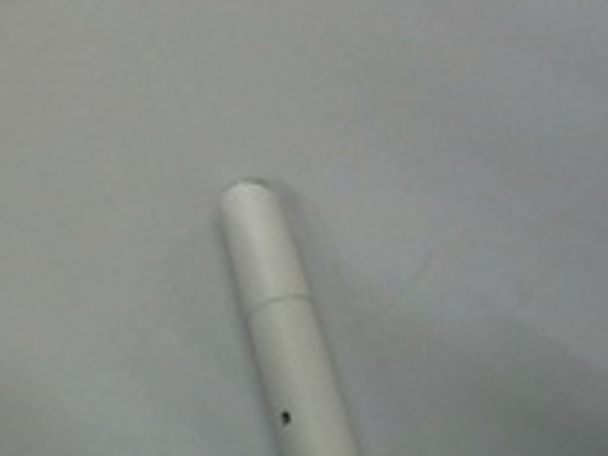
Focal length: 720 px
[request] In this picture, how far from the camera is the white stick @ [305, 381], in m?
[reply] Approx. 0.122 meters
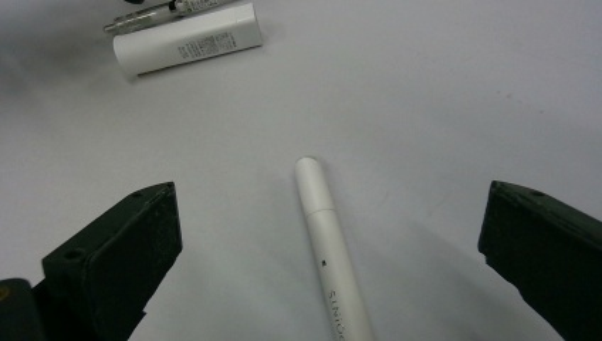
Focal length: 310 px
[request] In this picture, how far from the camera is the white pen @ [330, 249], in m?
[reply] Approx. 0.113 meters
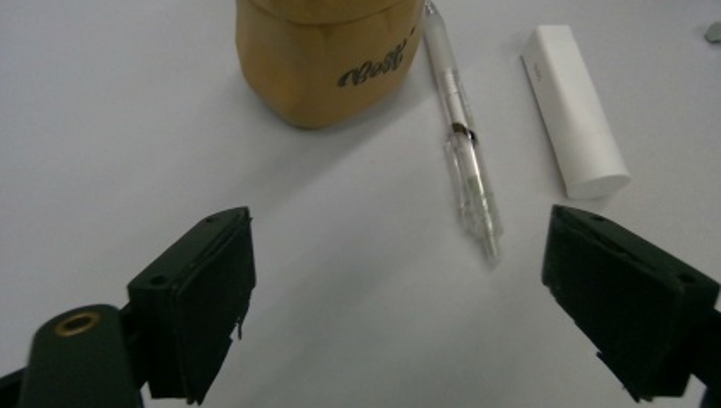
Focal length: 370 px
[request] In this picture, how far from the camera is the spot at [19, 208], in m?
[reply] Approx. 0.156 meters
